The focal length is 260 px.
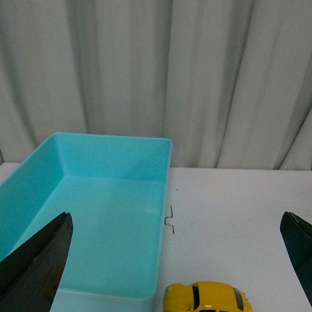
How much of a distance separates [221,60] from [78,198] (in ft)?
1.219

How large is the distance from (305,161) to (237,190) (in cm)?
18.8

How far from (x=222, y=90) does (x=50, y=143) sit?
1.144ft

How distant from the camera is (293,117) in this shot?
0.532 m

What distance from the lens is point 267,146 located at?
56.4 centimetres

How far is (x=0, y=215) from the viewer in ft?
1.190

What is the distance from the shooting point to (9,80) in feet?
1.605

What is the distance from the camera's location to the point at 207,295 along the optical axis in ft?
0.982

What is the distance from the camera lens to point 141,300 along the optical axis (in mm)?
228

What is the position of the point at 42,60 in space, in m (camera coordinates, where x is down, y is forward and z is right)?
(-0.174, 0.468, -0.207)

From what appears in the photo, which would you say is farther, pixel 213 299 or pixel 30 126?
pixel 30 126

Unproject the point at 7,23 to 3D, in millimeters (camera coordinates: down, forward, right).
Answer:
(-229, 442, -256)

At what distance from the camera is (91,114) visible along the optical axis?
21.15 inches

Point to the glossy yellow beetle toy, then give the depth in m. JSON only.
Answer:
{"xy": [207, 297], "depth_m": 0.298}

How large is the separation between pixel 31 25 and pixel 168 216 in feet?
1.349

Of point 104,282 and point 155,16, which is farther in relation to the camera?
point 155,16

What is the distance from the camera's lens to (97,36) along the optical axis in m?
0.448

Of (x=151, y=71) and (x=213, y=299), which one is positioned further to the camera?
(x=151, y=71)

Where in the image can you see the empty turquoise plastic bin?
(104,149)
